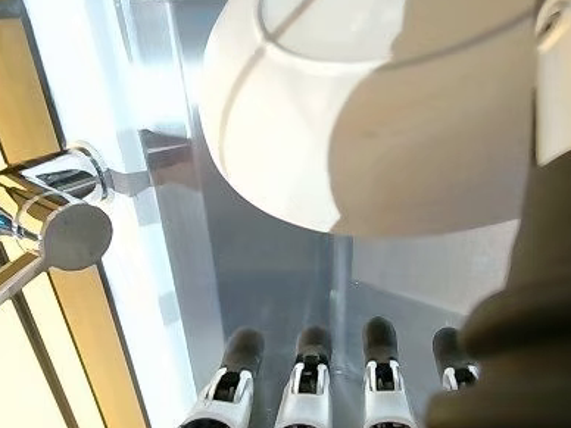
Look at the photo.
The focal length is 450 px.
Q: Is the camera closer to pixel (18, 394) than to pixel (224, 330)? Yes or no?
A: No
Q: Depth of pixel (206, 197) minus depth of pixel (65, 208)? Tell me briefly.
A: That's about 6.3 cm.
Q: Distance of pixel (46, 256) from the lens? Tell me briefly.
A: It's 25.9 cm away.
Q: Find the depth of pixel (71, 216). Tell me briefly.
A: The depth is 26.9 cm.
